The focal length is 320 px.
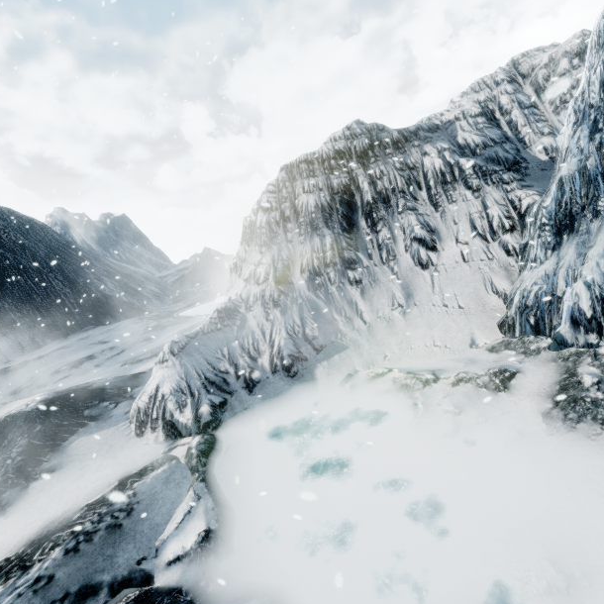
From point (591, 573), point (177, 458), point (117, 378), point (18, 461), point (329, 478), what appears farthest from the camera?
point (117, 378)

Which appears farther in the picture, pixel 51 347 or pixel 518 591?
pixel 51 347

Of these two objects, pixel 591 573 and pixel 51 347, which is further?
pixel 51 347

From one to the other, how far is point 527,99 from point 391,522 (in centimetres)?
1112

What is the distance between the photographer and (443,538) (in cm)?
275

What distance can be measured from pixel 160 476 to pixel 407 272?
5.92 meters

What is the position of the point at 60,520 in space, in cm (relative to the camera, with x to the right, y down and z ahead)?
(-299, 270, 398)

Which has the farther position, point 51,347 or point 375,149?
point 51,347

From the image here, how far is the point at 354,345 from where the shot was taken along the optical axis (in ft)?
20.3

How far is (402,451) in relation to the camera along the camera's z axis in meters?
3.74

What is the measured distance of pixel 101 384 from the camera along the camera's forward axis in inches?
307

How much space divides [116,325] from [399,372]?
18.7m

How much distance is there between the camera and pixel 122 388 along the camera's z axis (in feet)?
24.6

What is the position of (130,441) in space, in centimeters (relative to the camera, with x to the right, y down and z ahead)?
(-296, 240, 552)

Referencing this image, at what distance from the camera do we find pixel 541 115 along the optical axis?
8.52m

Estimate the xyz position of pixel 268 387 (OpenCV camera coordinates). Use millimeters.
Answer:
(-594, 1536, 5724)

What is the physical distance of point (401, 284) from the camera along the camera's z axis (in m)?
6.97

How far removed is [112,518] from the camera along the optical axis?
3.58m

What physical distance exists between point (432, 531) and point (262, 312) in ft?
16.9

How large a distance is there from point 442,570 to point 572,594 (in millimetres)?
827

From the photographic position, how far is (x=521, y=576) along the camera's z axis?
228cm

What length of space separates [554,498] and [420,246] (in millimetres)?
5416

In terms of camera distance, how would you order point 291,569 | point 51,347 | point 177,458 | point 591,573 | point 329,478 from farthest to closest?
point 51,347
point 177,458
point 329,478
point 291,569
point 591,573
